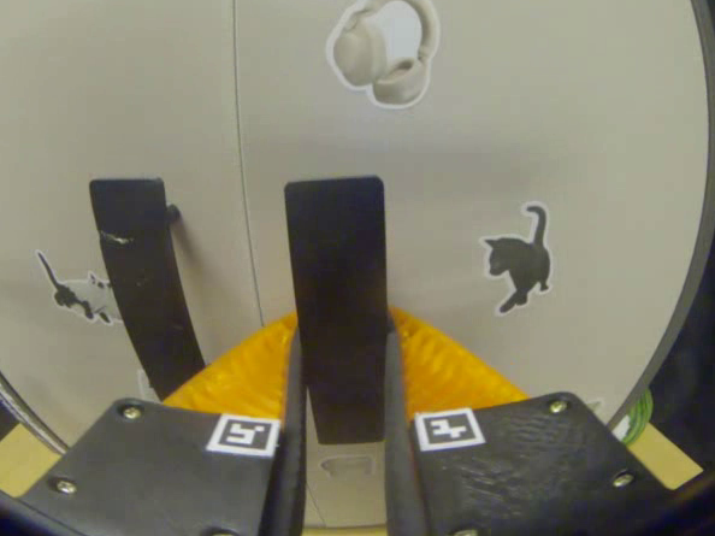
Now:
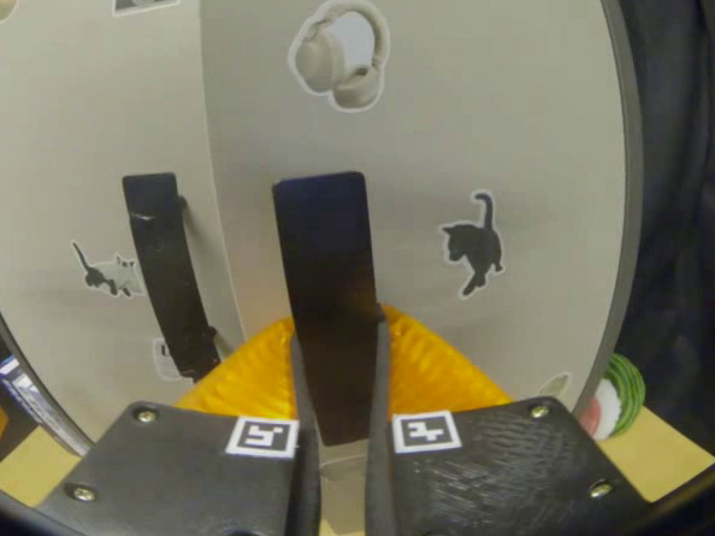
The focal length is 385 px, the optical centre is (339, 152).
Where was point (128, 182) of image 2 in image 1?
[98, 187]
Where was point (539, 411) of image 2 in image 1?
on the gripper
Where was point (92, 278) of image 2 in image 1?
[62, 297]
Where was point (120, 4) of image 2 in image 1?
out of view
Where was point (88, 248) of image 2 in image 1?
[56, 263]
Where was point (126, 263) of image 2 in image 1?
[103, 284]
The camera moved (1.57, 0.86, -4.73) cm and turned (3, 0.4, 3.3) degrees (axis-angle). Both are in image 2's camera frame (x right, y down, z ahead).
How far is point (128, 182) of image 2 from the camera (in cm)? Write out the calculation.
Match in image 1: (98, 187)
Lens distortion: too large to triangulate
Estimated depth ≈ 15.9 cm
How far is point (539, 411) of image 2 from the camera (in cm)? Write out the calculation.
Match in image 1: it moves with the camera, so can't triangulate
Estimated depth ≈ 5.9 cm
